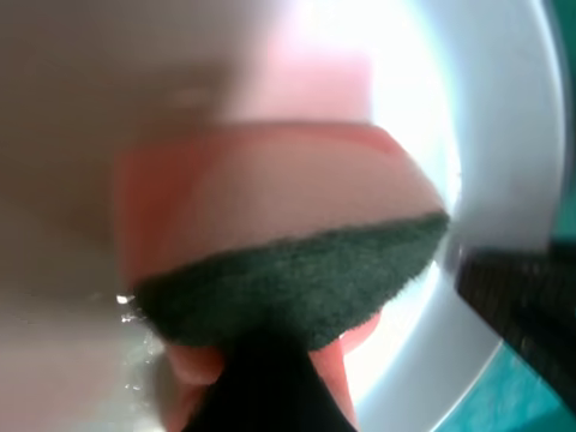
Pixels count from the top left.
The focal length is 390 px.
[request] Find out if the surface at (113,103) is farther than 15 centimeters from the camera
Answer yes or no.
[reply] no
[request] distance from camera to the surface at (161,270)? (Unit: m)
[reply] 0.074 meters
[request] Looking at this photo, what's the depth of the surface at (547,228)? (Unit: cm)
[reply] 12.7 centimeters
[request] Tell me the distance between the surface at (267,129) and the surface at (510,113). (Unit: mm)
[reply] 61 millimeters
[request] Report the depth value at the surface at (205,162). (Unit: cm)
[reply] 7.4 centimeters
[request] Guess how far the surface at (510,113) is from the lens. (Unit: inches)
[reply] 3.8 inches
